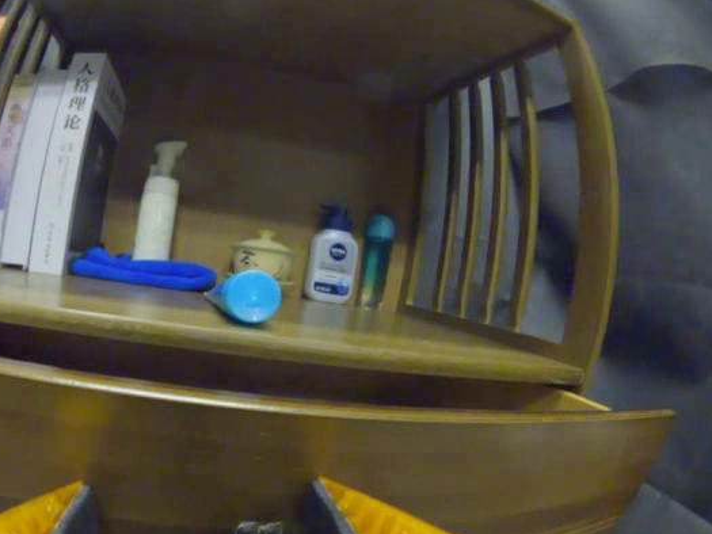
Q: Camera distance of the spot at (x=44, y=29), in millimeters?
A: 340 mm
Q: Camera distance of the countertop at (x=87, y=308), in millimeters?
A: 194 mm
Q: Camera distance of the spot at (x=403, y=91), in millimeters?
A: 617 mm
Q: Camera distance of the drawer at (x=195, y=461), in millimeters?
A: 122 mm
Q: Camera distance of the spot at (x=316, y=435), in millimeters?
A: 137 mm
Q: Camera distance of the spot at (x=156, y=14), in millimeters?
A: 406 mm
